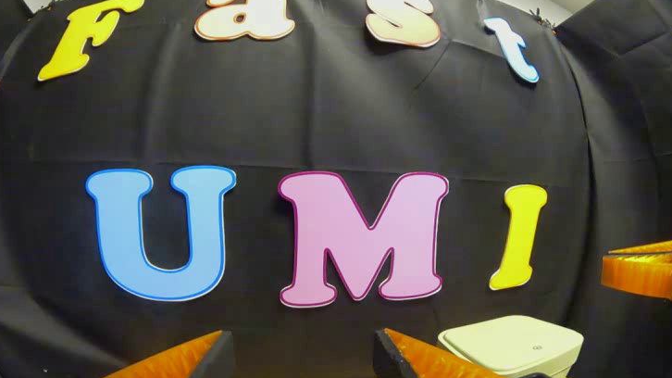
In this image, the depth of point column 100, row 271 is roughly 48cm.
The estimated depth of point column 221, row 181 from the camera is 55cm.
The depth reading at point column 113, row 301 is 49cm.
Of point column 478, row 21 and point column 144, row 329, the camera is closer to point column 144, row 329.
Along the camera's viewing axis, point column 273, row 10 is 59cm out.
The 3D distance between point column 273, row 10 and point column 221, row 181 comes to 48cm.
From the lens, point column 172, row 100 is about 54cm away.
